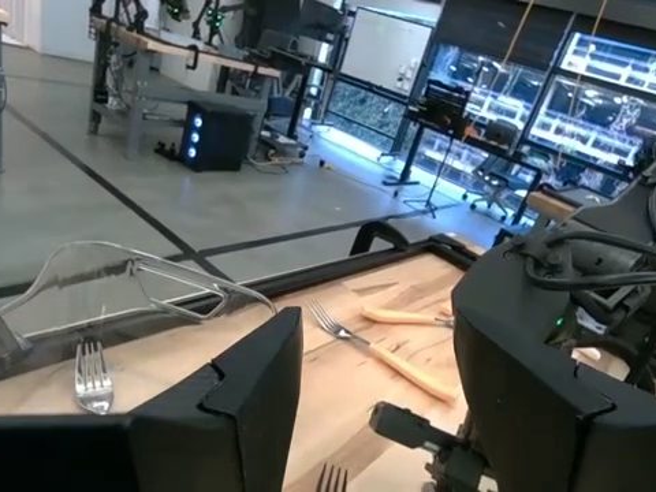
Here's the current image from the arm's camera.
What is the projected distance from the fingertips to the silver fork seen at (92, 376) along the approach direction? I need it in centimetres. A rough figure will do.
19 centimetres
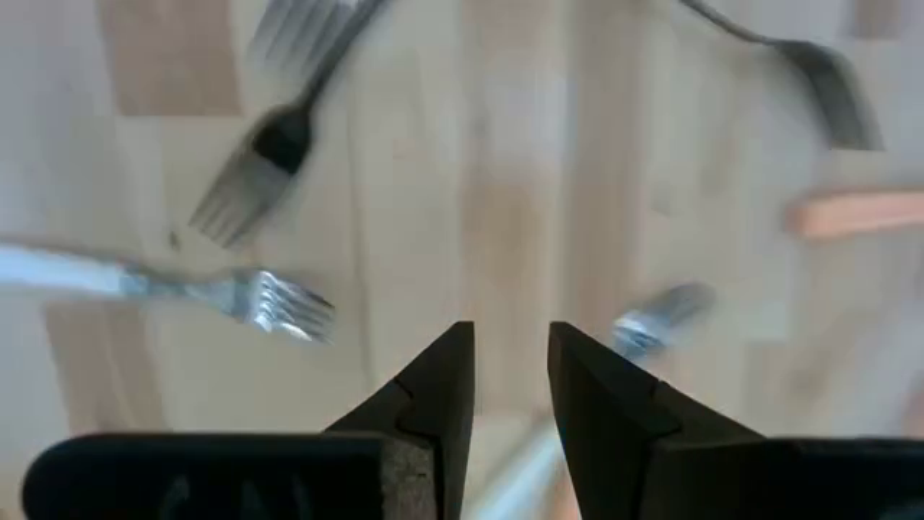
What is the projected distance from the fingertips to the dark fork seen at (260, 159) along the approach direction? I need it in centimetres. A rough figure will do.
10 centimetres
